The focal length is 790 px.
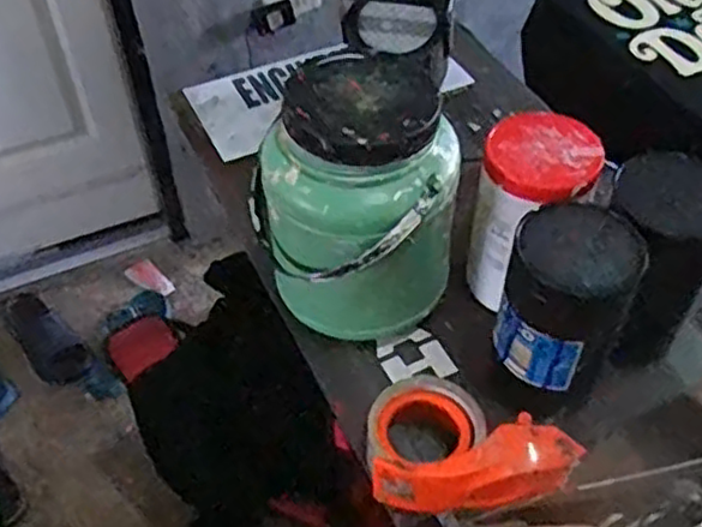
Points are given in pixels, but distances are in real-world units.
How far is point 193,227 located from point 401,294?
5.177ft

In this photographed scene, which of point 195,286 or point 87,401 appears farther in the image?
point 195,286

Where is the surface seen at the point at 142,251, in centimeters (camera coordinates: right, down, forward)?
(-56.5, -3.2, 214.8)

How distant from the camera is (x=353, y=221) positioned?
0.610 meters

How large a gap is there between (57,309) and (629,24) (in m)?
1.524

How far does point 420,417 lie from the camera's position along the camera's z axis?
0.660 m

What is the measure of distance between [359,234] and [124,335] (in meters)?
0.682

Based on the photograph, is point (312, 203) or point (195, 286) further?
point (195, 286)

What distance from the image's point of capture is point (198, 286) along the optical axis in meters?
2.152

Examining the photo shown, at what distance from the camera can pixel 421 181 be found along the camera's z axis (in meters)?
0.611

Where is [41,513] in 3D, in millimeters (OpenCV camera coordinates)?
(-676, 545, 1724)

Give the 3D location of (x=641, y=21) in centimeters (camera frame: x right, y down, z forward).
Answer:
(40.9, -34.2, 111.9)

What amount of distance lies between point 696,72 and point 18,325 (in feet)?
5.437

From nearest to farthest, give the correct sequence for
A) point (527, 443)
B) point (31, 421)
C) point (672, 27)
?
point (527, 443), point (672, 27), point (31, 421)

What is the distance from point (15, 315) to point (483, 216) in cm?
163.0

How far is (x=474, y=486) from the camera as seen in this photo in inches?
22.97

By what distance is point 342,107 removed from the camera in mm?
617

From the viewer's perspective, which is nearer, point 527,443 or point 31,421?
point 527,443

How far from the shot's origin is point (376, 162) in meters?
0.599

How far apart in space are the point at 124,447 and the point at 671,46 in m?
1.378

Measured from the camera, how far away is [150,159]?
211.3 centimetres

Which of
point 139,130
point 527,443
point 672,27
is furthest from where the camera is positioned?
point 139,130

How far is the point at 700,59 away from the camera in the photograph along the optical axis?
1.060 metres
